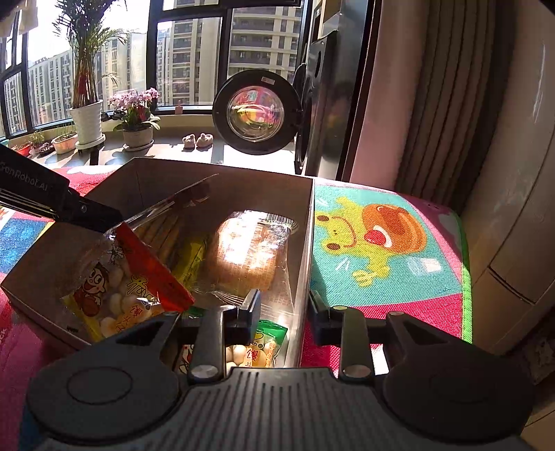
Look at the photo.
<question>Between the frog-print mat near [375, 243] and the red snack bag near [139, 274], how far is it in meters?</question>
<answer>0.227 m</answer>
<question>What's the z-distance of the surface at [412, 73] from the camera in meters?</question>
<answer>0.333 m</answer>
<question>Tell me which of the frog-print mat near [375, 243] and the red snack bag near [139, 274] sits nearer to the lens.</question>
<answer>the red snack bag</answer>
<question>Okay, the surface at [315, 115] versus the surface at [158, 115]: which one's closer to the camera?</question>
<answer>the surface at [315, 115]</answer>
<question>From where this photo was taken, how far away is the surface at [359, 284] in meters?</question>
<answer>0.224 m</answer>
